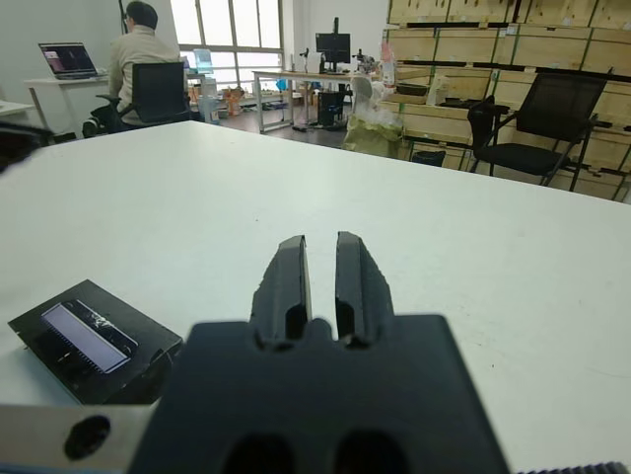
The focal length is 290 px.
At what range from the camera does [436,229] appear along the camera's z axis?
1.191 feet

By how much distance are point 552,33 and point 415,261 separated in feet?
9.086

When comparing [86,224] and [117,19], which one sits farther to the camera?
[117,19]

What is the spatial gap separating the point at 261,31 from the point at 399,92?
10.742ft

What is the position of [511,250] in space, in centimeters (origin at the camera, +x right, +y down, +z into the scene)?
(20.7, -0.4, 32.7)

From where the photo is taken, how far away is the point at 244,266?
286mm

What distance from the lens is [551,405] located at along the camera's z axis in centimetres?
17.4

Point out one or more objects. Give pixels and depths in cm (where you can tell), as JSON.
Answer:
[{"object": "lid", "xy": [85, 334], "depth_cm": 18.3}, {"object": "seated person", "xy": [139, 59]}]

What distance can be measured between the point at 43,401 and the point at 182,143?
0.668m

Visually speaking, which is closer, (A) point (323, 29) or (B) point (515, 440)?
(B) point (515, 440)

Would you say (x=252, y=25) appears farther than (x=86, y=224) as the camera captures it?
Yes

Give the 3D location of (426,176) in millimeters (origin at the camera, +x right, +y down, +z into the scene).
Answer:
(187, -143, 543)

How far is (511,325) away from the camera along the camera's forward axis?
9.04 inches

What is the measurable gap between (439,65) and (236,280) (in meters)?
3.011

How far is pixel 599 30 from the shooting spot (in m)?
1.847

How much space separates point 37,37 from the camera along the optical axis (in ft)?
8.365

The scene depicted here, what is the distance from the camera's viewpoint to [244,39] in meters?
4.471

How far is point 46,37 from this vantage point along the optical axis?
2.602 m
